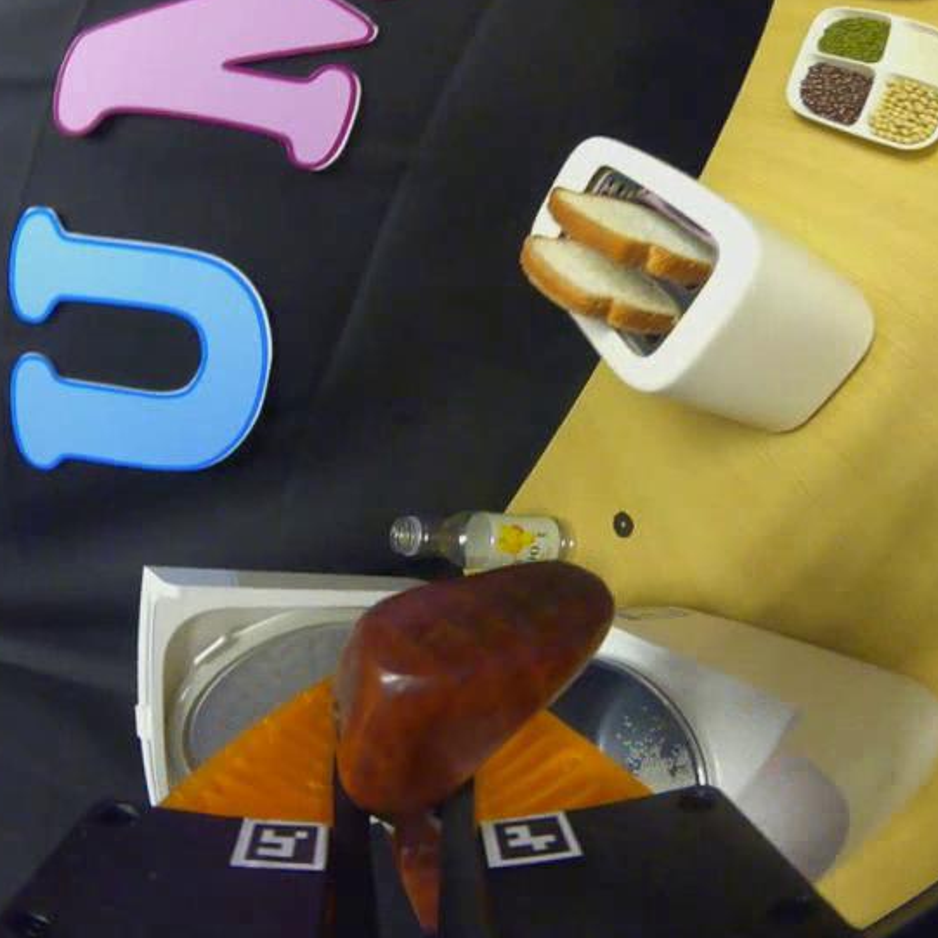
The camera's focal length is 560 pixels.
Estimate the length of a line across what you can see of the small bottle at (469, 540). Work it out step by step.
True size ≈ 18.7 cm
Opposite edges: (390, 540), (571, 540)
Size in the image = 571 - 390 = 181 px
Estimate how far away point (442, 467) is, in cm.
65.9
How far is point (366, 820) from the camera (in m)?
0.070
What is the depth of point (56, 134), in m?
0.381
